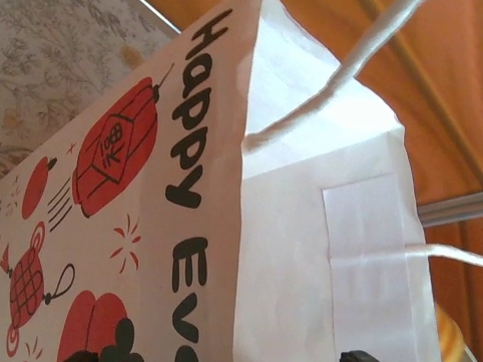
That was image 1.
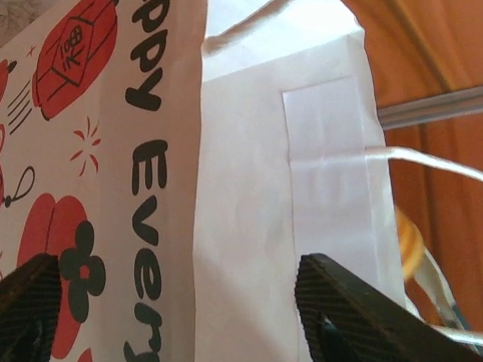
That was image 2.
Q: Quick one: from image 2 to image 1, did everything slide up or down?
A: Down.
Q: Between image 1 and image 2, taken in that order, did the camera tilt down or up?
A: Down.
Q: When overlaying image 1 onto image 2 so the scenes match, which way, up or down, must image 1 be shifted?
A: Up.
